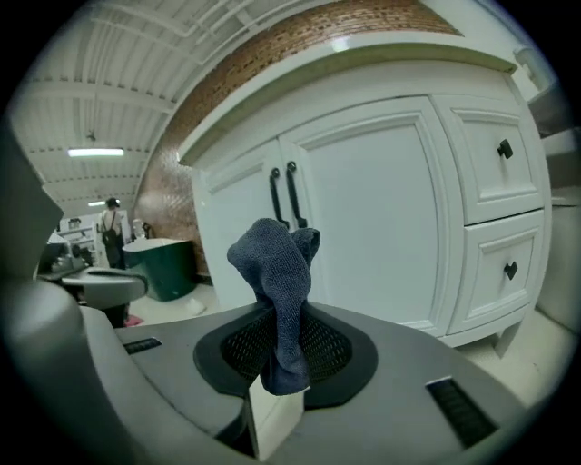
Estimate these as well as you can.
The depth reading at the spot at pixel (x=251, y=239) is 94 mm.
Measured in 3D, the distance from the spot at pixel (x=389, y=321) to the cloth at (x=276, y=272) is 269 mm.
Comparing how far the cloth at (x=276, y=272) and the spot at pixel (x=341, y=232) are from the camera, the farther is the spot at pixel (x=341, y=232).
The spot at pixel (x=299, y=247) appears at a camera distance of 99 mm.
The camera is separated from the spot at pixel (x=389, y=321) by 198 mm.
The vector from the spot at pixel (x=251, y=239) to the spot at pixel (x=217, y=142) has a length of 390 mm.
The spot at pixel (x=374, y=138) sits 173 mm from the camera.
